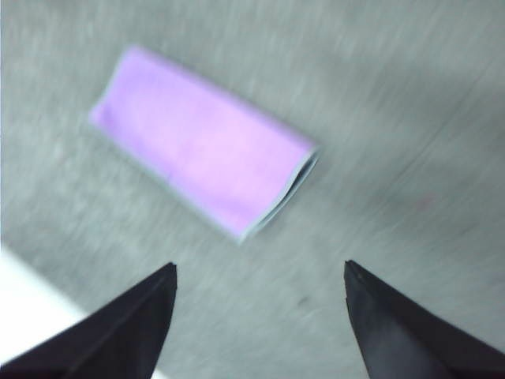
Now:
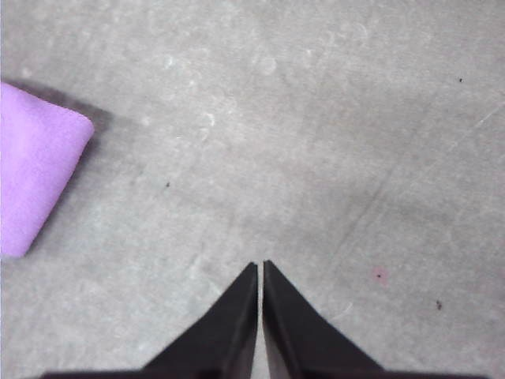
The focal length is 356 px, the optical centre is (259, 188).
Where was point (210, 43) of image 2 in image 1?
[306, 23]
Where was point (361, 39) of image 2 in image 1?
[430, 21]
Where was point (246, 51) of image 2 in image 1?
[334, 30]
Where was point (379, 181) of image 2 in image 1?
[433, 134]
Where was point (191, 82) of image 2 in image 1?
[289, 53]
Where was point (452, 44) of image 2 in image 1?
out of view
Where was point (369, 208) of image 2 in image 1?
[422, 153]
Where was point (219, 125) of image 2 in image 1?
[309, 86]
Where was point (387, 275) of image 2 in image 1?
[431, 204]
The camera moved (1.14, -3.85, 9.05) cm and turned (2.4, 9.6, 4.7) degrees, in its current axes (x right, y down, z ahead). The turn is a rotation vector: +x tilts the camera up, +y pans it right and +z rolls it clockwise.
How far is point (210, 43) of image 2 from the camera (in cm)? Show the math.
In image 1: (306, 23)
Lens distortion: small
With the camera's turn undone = (306, 23) rotated by (-2.4, -9.6, -4.7) degrees = (233, 41)
Parallax in x = 233 − 210 = 23 px
Pixels from centre = 233 − 259 = -26 px
Depth = (focal length × move right − pixels from centre × move ahead) / parallax = (356 × 1.14 − (-26) × 9.05) / 23 = (405.84 − (-235.3)) / 23 = 641.14 / 23 = 27.9 cm
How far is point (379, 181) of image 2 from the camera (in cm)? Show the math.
In image 1: (433, 134)
Lens distortion: small
With the camera's turn undone = (433, 134) rotated by (-2.4, -9.6, -4.7) degrees = (359, 141)
Parallax in y = 141 − 181 = -40 px
Pixels from centre = 141 − 188 = -47 px
Depth = (focal length × move down − pixels from centre × move ahead) / parallax = (356 × (-3.85) − (-47) × 9.05) / (-40) = (-1370.6 − (-425.35)) / (-40) = -945.25 / (-40) = 23.6 cm
